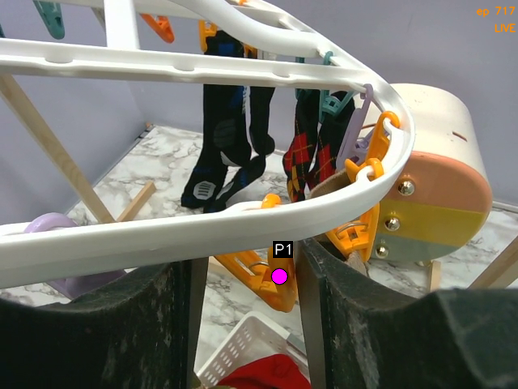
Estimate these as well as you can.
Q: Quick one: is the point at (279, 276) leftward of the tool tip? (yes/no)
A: No
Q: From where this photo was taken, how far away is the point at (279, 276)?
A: 5.0 in
